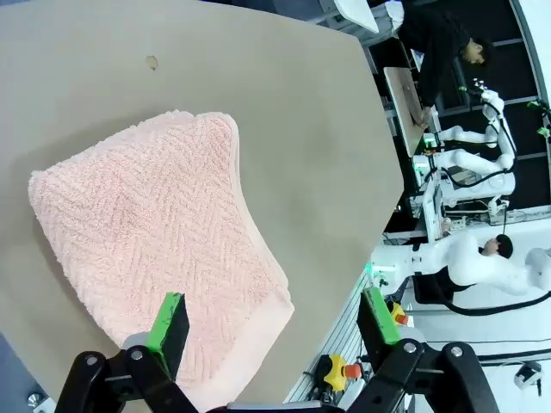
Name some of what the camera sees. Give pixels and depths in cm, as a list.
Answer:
- towel (146, 267): 24.9 cm

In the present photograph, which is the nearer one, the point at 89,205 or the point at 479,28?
the point at 89,205

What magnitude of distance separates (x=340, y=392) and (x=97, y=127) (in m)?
0.941

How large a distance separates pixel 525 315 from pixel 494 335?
1.357ft

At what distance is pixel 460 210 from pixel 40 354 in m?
5.029

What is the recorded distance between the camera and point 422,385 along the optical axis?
0.088 meters

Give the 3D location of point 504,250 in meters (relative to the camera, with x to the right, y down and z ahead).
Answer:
(1.968, 0.337, 2.143)

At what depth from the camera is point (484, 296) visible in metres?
2.779

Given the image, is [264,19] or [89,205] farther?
[264,19]

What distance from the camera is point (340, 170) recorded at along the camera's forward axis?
2.177 feet

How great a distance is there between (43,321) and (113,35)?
290mm

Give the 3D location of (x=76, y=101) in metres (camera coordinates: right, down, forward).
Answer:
(-0.185, -0.103, 0.237)

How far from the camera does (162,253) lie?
0.260 metres

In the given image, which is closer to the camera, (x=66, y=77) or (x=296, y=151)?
(x=66, y=77)

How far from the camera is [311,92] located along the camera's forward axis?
60.7cm

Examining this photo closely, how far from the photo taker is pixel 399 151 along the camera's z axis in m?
1.950

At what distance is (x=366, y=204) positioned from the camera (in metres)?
0.770

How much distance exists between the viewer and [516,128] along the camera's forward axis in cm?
339.9
